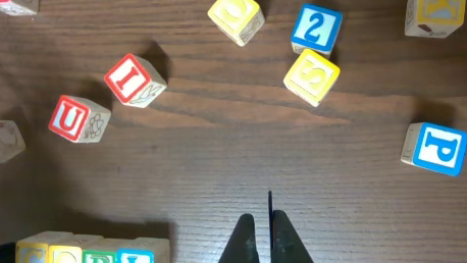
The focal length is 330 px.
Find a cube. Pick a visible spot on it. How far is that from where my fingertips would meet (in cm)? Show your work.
Where the fingertips would meet: at (253, 241), depth ≈ 9.5 cm
Cube: at (435, 145), depth ≈ 21.6 cm
Forward = object depth − fingertip depth = 21.6 − 9.5 = 12.1 cm
Right of the fingertips ≈ 11.9 cm
Down from the fingertips ≈ -1.8 cm
Total distance = √(forward² + right² + down²) = √(12.1² + 11.9² + (-1.8)²) = 17.1 cm
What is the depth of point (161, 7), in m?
0.29
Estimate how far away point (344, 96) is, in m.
0.26
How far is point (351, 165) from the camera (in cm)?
25.3
